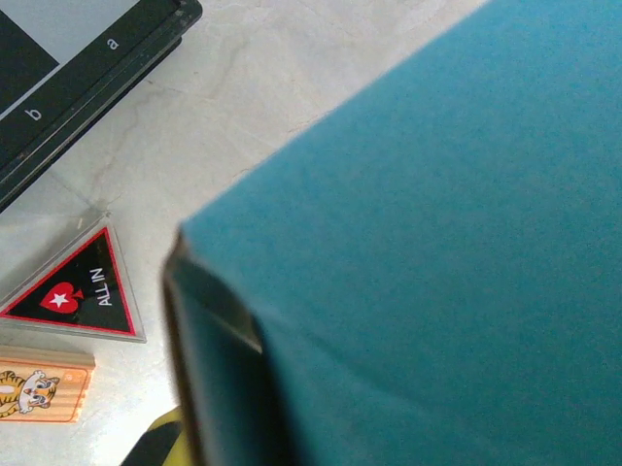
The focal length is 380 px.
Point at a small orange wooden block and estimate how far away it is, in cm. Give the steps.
Position in the image: (44, 383)
Edge pixels: (46, 421), (47, 351)
Apparent size = sqrt((47 - 46)^2 + (421 - 351)^2) = 70 px
Real size: about 3.2 cm
Depth = focal length * real size / apparent size = 380 * 3.2 / 70 = 17.4 cm
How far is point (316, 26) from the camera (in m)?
0.236
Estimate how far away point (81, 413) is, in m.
0.194
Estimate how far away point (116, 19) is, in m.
0.147
